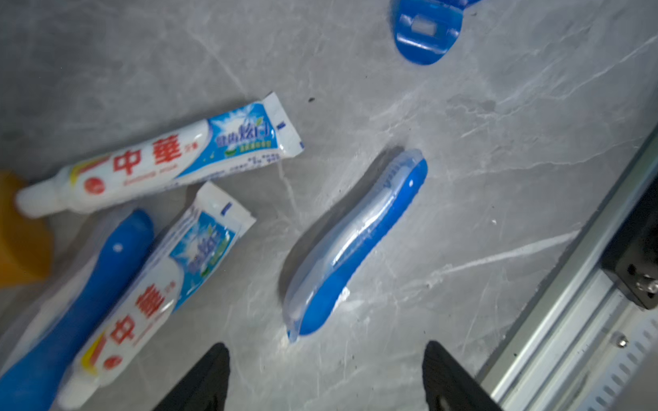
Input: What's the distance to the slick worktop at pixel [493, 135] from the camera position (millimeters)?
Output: 158 millimeters.
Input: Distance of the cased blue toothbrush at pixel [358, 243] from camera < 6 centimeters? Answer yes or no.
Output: No.
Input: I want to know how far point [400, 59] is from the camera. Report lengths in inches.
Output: 5.4 inches.
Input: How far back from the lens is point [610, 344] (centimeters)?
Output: 22.0 centimeters.
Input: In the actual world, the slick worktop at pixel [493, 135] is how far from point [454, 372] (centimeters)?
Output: 12.9 centimeters.
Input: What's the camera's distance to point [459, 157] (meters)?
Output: 0.155 meters.
